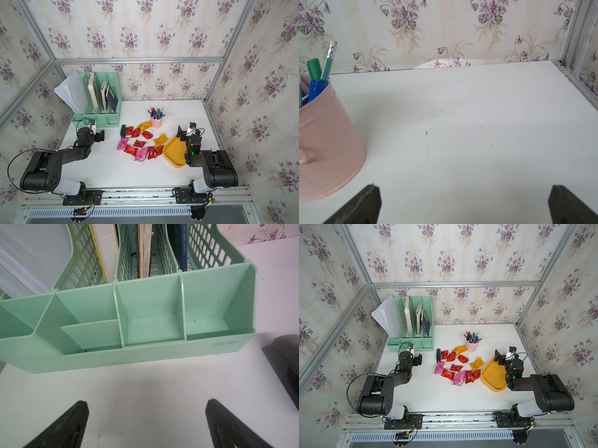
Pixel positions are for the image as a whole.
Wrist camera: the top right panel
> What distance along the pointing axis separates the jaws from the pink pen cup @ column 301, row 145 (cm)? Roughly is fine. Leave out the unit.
7
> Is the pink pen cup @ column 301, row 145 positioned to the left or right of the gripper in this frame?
left
